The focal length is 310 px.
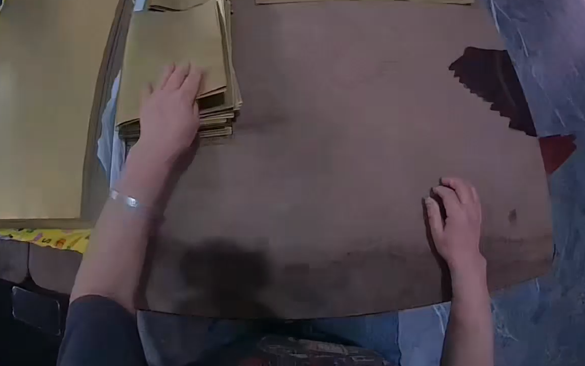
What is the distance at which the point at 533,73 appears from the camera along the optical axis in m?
1.04

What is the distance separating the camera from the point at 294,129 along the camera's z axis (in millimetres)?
470

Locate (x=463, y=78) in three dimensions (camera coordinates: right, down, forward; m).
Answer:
(0.330, -0.189, 0.503)

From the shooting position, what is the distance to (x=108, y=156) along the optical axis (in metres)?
0.41

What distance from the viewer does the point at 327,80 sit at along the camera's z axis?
0.49 metres

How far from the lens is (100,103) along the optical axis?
406mm

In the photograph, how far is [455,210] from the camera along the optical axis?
0.40m

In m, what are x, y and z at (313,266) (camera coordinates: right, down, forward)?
(0.031, 0.116, 0.420)

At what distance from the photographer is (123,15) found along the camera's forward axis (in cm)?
47.6

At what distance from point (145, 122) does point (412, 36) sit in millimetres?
485

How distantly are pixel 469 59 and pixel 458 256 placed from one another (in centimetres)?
38.3

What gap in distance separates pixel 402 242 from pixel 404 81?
0.868ft

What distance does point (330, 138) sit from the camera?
46.2 centimetres

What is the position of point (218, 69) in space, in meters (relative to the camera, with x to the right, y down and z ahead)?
(-0.103, -0.158, 0.405)

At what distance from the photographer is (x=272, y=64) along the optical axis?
50.5 cm
